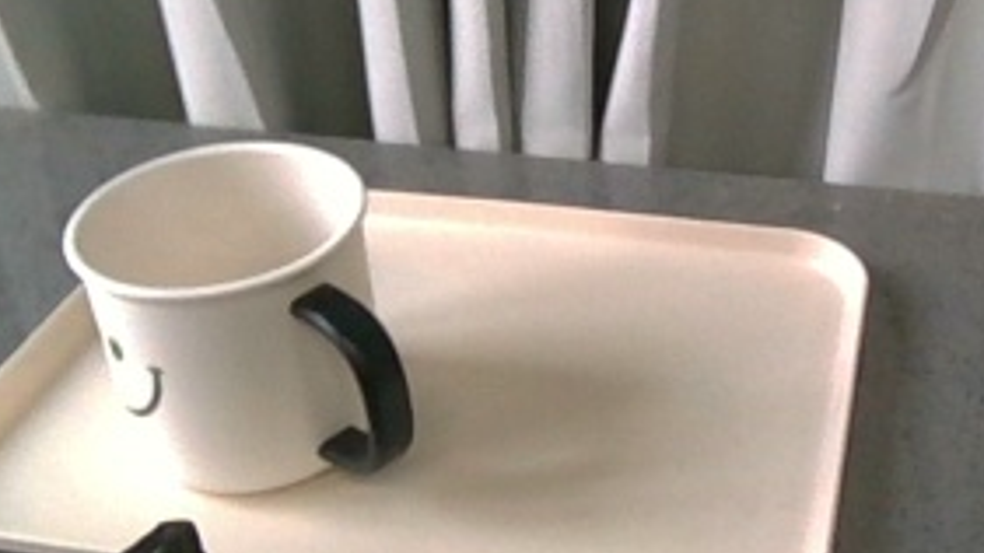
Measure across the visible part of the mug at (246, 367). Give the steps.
Physical size ≈ 12.2 cm
Edges: (199, 148), (272, 486)
Size in the image = sqrt((272 - 199)^2 + (486 - 148)^2) = 346 px
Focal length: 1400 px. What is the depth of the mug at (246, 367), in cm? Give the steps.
Distance from the camera = focal length * physical size / size in the image = 1400 * 12.2 / 346 = 49.4 cm
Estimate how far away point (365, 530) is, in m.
0.448
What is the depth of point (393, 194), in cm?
60.9
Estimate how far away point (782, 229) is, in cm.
57.9
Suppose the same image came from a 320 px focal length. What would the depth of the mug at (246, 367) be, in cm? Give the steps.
Distance from the camera = focal length * physical size / size in the image = 320 * 12.2 / 346 = 11.3 cm
